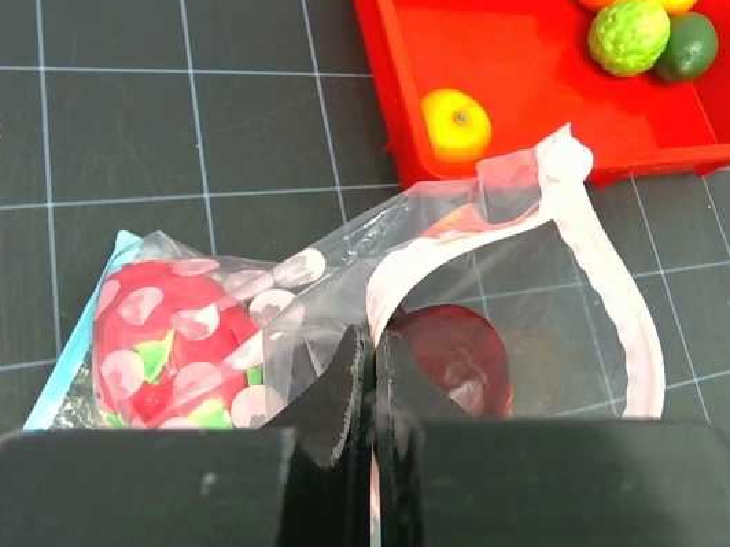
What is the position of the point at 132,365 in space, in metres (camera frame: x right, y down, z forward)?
(-0.116, 0.046, 0.273)

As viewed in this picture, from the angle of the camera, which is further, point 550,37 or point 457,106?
point 550,37

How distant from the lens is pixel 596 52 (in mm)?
548

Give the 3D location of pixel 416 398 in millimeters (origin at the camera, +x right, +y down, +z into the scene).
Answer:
(9, 22, 94)

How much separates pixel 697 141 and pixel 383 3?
0.40 meters

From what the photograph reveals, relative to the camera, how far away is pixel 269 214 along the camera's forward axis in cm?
42.1

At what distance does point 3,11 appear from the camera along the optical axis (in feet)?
1.32

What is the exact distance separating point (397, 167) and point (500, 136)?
11.6 cm

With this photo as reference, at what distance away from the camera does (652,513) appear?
30mm

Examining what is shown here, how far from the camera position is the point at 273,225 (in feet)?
1.37

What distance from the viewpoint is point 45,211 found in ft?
1.23

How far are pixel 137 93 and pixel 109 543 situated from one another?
1.460 feet

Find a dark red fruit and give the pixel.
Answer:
(454, 355)

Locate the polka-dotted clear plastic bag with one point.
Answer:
(276, 336)

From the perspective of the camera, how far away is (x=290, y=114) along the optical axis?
0.45m

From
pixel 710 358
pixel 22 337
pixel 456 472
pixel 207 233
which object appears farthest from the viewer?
pixel 710 358

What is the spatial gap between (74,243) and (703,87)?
0.66 m

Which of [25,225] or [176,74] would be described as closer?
[25,225]

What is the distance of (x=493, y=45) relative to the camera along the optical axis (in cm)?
53.5
